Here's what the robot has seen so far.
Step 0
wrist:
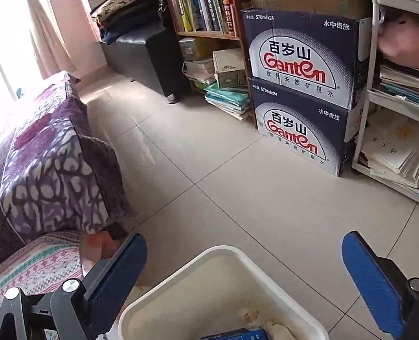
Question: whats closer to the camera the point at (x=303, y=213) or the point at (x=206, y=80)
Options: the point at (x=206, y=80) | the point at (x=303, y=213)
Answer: the point at (x=303, y=213)

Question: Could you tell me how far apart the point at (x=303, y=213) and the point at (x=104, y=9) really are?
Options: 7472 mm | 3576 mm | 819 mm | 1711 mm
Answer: 1711 mm

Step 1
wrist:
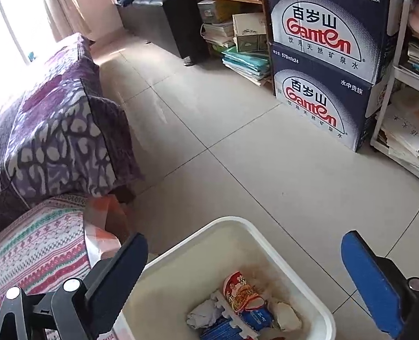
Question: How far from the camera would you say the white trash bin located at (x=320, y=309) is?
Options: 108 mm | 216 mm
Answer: 216 mm

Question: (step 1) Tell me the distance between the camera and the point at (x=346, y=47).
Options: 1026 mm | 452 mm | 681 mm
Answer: 452 mm

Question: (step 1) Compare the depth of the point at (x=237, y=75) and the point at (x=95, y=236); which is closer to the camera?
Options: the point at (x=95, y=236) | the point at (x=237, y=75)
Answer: the point at (x=95, y=236)

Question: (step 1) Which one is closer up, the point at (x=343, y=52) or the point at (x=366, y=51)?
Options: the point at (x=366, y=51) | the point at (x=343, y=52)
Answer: the point at (x=366, y=51)

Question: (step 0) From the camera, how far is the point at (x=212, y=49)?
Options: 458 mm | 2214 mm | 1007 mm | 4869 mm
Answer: 1007 mm

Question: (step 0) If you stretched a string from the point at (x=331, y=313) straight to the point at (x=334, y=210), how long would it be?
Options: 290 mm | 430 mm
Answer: 290 mm

